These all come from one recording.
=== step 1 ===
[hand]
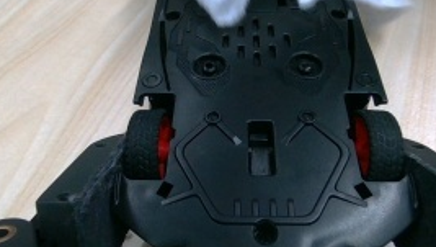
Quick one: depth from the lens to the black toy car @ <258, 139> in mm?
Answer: 80 millimetres.
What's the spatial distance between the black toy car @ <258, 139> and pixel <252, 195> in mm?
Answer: 15 millimetres.
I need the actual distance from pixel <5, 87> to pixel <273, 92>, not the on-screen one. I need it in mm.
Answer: 123 millimetres.
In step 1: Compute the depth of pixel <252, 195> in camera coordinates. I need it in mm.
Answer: 70 millimetres.
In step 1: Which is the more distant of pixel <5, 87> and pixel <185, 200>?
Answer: Pixel <5, 87>.
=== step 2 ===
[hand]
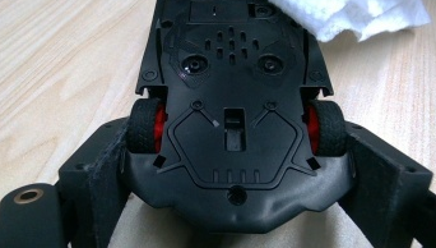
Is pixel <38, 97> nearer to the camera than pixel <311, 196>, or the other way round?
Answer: Pixel <311, 196>.
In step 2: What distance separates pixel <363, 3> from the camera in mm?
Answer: 113 millimetres.
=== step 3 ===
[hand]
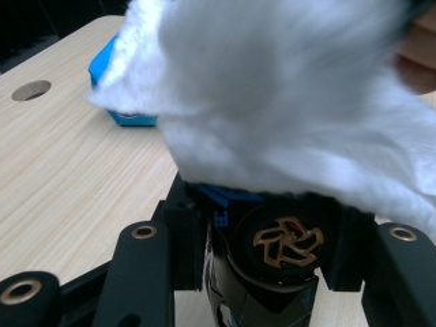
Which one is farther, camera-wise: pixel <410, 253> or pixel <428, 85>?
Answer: Pixel <428, 85>.
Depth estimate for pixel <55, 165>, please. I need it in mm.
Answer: 291 millimetres.
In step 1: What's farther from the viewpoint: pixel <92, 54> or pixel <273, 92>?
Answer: Pixel <92, 54>.
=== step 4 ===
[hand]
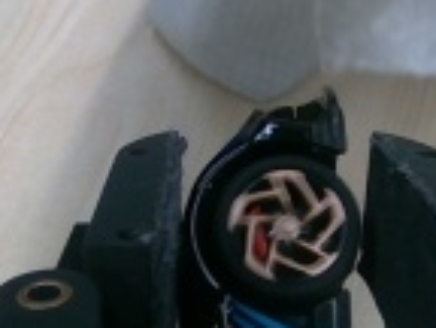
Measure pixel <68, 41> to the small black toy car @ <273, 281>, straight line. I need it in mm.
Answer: 125 millimetres.
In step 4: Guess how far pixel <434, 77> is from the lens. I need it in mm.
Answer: 177 millimetres.
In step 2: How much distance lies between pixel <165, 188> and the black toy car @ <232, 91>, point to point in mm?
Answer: 34 millimetres.
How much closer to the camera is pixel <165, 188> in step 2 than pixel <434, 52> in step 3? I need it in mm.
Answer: 42 millimetres.
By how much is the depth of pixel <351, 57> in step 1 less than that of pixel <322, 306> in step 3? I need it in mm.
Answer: 87 millimetres.
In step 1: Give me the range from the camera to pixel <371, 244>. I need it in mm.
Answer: 66 millimetres.
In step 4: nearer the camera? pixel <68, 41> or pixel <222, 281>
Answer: Pixel <222, 281>.
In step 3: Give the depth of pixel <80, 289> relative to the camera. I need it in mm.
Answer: 63 millimetres.
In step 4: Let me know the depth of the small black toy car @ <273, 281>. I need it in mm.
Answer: 85 millimetres.
